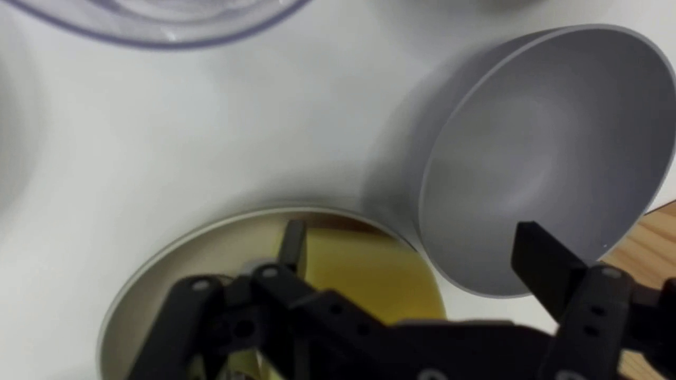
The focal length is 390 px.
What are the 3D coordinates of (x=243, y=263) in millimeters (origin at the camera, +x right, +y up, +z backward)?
(-68, -52, -275)

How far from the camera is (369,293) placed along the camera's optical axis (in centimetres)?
18.3

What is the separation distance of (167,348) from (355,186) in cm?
20.4

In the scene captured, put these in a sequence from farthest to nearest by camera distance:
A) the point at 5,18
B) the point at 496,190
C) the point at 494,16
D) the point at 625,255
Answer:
1. the point at 625,255
2. the point at 496,190
3. the point at 494,16
4. the point at 5,18

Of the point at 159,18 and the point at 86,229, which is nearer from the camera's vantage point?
the point at 159,18

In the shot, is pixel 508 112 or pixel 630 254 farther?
pixel 630 254

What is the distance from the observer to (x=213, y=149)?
24.2 centimetres

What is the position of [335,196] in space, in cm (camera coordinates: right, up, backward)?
(-0.3, -0.4, -27.8)

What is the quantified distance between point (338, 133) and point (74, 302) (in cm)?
21.3

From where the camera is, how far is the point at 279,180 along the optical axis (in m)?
0.262

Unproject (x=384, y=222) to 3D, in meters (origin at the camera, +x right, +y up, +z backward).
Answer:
(0.034, -0.025, -0.299)

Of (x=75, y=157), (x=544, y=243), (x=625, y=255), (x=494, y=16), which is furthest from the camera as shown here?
(x=625, y=255)

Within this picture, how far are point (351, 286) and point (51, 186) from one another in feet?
0.616

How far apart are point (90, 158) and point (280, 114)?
114mm

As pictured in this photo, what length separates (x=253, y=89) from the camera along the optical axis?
23.3cm

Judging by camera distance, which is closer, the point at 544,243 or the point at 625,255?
the point at 544,243

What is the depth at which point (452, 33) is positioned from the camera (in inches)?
9.75

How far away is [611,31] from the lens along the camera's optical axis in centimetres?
19.8

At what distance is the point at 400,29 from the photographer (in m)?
0.239

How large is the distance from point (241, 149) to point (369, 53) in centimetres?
10.0

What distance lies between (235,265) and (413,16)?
0.202 meters

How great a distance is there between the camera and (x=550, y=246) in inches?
5.31

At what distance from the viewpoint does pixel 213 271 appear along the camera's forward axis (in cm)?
27.1
